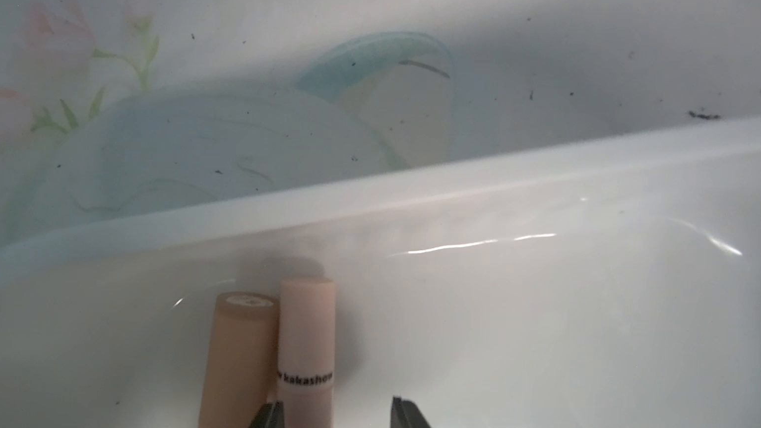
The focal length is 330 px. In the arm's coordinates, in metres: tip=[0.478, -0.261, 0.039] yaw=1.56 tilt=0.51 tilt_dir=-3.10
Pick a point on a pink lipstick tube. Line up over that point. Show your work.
Pink lipstick tube: pixel (307, 342)
Where the gripper would land: (337, 389)
Gap right in the image ≈ -0.010 m
Gap up in the image ≈ 0.015 m
Image right, in the arm's axes = (cos(yaw), sin(yaw)) = (cos(1.56), sin(1.56)) = (0.011, 1.000)
Image up, in the arm's axes = (-sin(yaw), cos(yaw)) = (-1.000, 0.011)
Move = gap right × image right + gap up × image up = -0.010 × (0.011, 1.000) + 0.015 × (-1.000, 0.011) = (-0.015, -0.010) m
Goal = tip + move = (0.478, -0.261) + (-0.015, -0.010) = (0.463, -0.271) m
Length of the move = √((-0.015)² + (-0.010)²) = 0.018 m
Lined up to begin with (within 0.02 m)? 0.018 < 0.02, so yes
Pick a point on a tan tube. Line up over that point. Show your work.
Tan tube: pixel (239, 364)
Where the gripper would land: (337, 389)
Gap right in the image ≈ -0.031 m
Gap up in the image ≈ 0.008 m
Image right, in the arm's axes = (cos(yaw), sin(yaw)) = (cos(1.56), sin(1.56)) = (0.011, 1.000)
Image up, in the arm's axes = (-sin(yaw), cos(yaw)) = (-1.000, 0.011)
Move = gap right × image right + gap up × image up = -0.031 × (0.011, 1.000) + 0.008 × (-1.000, 0.011) = (-0.008, -0.031) m
Goal = tip + move = (0.478, -0.261) + (-0.008, -0.031) = (0.470, -0.292) m
Length of the move = √((-0.008)² + (-0.031)²) = 0.032 m
Lined up to begin with (within 0.02 m)? 0.032 ≥ 0.02, so no
